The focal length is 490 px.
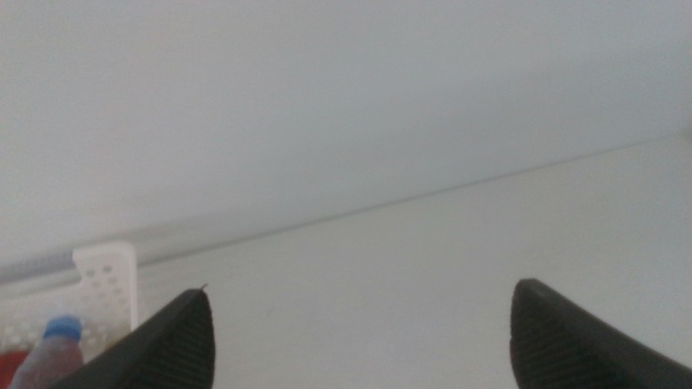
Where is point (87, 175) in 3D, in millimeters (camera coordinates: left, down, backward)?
(275, -20, -524)

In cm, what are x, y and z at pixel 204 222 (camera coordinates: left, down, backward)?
(17.8, 3.5, -62.3)

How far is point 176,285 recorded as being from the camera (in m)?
0.613

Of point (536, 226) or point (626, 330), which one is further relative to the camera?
point (536, 226)

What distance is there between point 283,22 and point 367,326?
341 millimetres

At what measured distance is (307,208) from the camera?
0.660 meters

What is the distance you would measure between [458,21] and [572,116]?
27.1cm

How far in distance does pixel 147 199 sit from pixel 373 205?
0.980 ft

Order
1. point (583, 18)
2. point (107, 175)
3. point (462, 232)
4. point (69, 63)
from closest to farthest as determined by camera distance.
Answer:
point (69, 63) → point (107, 175) → point (583, 18) → point (462, 232)

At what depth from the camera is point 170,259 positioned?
25.35 inches

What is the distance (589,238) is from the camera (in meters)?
0.651

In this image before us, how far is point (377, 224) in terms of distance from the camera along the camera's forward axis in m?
0.681

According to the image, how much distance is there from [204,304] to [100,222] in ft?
1.716

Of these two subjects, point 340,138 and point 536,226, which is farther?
point 536,226

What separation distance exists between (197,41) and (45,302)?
0.284m

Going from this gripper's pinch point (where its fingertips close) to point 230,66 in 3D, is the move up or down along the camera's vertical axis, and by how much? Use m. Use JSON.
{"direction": "up", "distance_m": 0.157}

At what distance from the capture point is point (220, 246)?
65.8cm

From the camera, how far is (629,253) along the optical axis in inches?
24.85

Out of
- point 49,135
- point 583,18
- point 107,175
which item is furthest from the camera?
point 583,18

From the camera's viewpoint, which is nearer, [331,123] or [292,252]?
[331,123]

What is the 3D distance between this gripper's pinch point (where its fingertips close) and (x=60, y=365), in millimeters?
425

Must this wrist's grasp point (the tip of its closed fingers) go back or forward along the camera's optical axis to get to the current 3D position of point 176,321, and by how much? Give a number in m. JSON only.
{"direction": "back", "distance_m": 0.021}

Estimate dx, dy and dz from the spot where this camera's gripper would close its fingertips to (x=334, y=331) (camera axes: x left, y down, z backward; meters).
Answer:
(0.017, 0.125, -0.442)

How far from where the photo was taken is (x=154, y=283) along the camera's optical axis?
2.022 ft

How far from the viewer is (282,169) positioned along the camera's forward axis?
600mm

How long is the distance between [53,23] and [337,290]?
400mm

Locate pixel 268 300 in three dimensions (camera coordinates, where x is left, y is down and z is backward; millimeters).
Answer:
(93, 129, -593)
